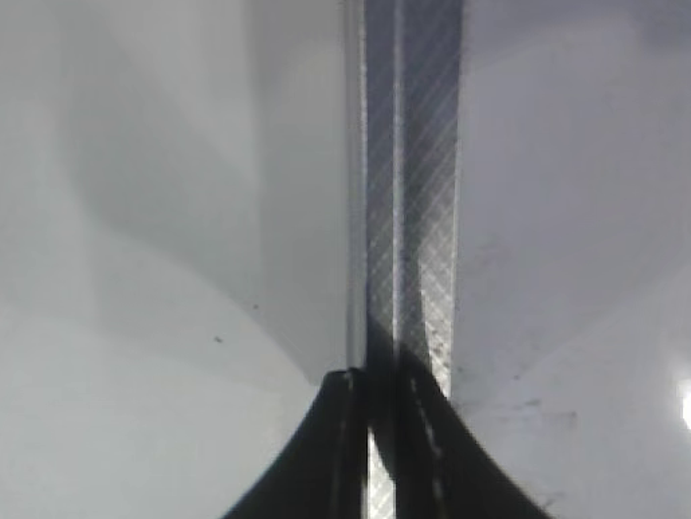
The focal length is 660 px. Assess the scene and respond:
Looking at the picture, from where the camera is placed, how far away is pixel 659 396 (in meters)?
0.14

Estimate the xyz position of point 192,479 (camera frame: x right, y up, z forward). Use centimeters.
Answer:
(-3.0, -4.4, 13.4)

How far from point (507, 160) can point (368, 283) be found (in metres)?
0.03

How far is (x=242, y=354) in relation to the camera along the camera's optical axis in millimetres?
128

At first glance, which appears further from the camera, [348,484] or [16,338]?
[16,338]

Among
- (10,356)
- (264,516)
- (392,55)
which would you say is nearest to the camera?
(264,516)

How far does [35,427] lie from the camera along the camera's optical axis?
0.13 metres

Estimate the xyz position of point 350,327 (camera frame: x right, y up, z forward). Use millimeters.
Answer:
(1, -13, 126)

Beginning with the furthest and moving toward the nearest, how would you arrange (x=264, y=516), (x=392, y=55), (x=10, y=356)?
1. (x=10, y=356)
2. (x=392, y=55)
3. (x=264, y=516)

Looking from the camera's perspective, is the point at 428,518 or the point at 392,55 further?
the point at 392,55

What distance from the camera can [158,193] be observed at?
0.376 feet

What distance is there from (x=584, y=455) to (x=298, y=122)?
0.09 m

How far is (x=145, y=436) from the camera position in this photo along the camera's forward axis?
0.13m

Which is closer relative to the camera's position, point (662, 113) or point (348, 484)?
point (348, 484)

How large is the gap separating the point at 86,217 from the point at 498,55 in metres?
0.07

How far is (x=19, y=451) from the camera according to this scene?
131mm

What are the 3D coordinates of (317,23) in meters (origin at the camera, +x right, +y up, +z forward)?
(-0.005, 0.039, 0.107)

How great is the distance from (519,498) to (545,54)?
0.230ft

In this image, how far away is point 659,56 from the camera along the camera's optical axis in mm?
110

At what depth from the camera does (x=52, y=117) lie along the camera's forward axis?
0.353ft

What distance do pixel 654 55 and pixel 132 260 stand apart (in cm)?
9.7

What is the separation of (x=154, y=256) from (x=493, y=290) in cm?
6.2

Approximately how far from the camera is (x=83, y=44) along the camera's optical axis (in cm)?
10.5
